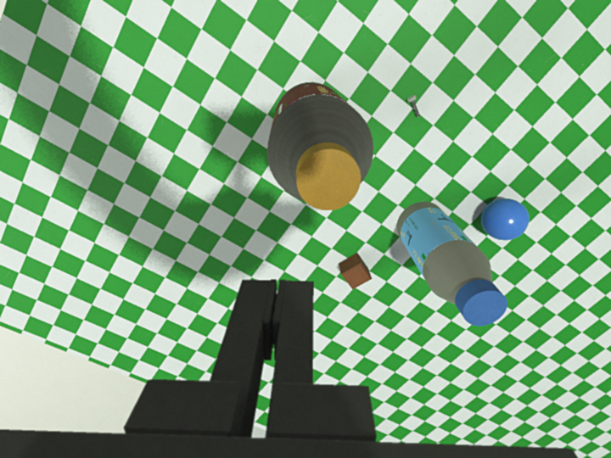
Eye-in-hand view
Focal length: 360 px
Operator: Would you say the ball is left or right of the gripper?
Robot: Looks like right.
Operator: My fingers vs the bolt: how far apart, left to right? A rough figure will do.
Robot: That's 94mm right.
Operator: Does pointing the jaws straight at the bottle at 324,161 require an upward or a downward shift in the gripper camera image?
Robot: Head up to aim at the bottle at 324,161.
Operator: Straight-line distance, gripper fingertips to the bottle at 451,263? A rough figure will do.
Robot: Approximately 186mm.
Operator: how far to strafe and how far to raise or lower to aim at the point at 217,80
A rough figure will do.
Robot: 69mm left and 49mm up, roughly.
